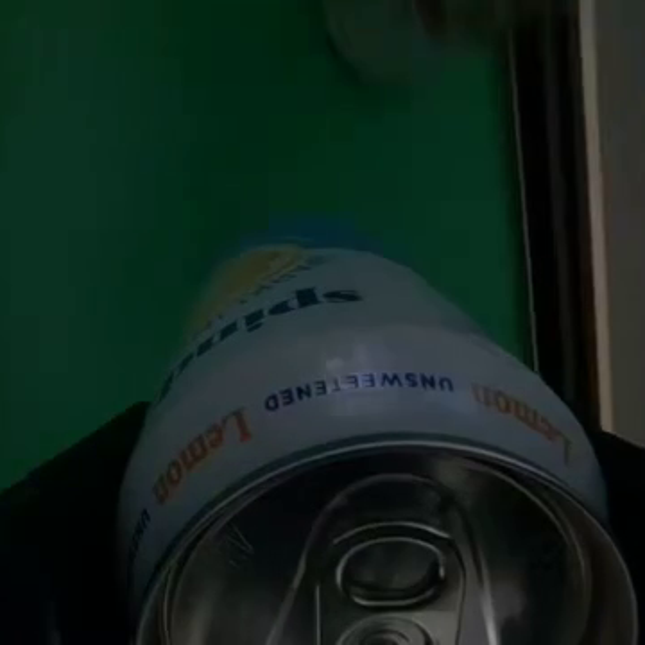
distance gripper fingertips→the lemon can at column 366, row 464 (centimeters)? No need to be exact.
Distance is 4 centimeters.
